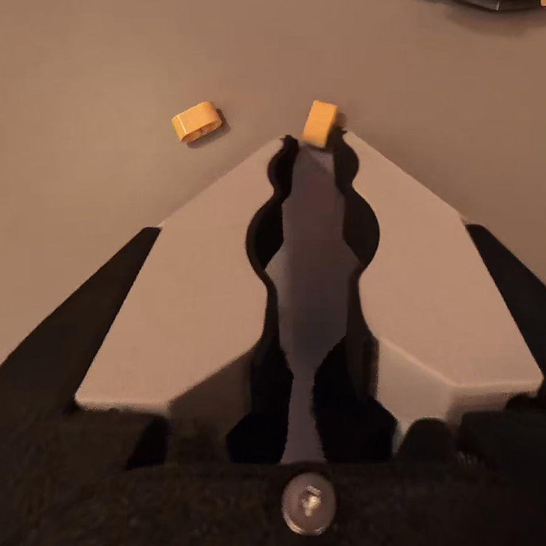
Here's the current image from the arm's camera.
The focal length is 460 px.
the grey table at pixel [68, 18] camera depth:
16.4 centimeters
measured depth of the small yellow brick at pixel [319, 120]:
14.4 centimeters
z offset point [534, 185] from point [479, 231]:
4.9 centimeters
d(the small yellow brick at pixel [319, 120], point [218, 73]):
4.2 centimeters
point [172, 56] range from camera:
15.8 centimeters
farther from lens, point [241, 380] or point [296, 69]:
Point [296, 69]
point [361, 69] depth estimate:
14.7 centimeters
